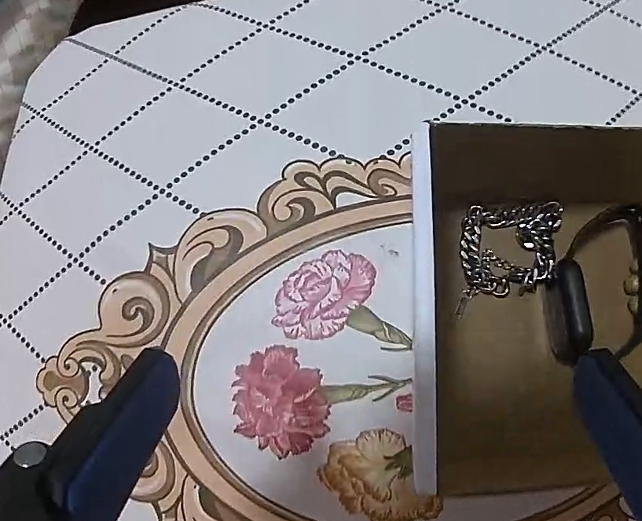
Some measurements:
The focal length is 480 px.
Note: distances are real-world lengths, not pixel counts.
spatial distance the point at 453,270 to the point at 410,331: 3.2 cm
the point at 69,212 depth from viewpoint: 24.5 cm
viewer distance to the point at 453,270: 20.4 cm
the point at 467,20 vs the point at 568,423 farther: the point at 467,20
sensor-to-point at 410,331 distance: 20.3 cm
